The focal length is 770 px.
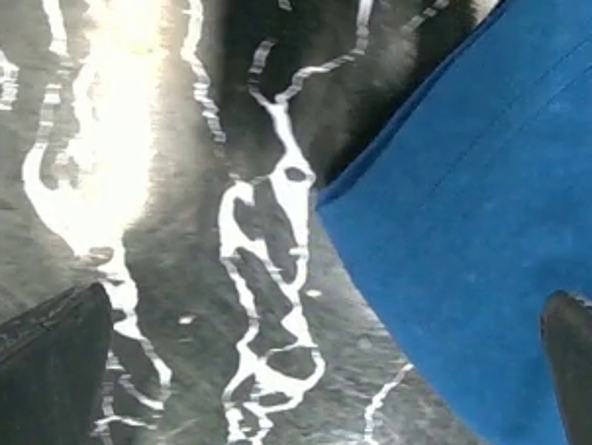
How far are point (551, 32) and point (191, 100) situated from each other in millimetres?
95

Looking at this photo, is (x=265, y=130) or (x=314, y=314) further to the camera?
(x=314, y=314)

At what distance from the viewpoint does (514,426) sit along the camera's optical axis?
233 mm

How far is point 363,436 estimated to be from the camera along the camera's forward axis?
24.8 cm

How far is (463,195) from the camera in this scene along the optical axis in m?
0.208

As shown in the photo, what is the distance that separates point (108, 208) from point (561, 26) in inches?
5.18

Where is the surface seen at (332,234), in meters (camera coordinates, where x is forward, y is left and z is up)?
(0.215, -0.010, -0.003)

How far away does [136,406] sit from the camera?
246 millimetres

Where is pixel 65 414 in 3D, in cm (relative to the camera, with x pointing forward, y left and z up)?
(12.8, 3.8, -3.1)

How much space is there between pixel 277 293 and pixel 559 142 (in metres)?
0.091

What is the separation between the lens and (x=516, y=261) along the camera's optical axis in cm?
21.4

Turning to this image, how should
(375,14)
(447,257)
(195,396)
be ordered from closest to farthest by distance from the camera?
(375,14) < (447,257) < (195,396)

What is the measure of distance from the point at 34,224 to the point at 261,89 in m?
0.077

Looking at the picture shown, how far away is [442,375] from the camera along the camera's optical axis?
231mm

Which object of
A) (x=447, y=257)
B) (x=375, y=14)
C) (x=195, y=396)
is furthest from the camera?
(x=195, y=396)

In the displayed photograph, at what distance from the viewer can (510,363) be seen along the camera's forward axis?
22.6 cm

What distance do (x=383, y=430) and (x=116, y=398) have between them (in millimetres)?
85

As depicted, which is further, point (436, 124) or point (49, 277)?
point (49, 277)

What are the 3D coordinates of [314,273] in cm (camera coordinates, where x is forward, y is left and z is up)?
(22.5, -0.6, -1.5)

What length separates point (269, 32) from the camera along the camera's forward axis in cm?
19.7

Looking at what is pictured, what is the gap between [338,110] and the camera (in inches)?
8.04

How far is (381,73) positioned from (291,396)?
0.106 m

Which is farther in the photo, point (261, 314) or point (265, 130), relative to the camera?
point (261, 314)
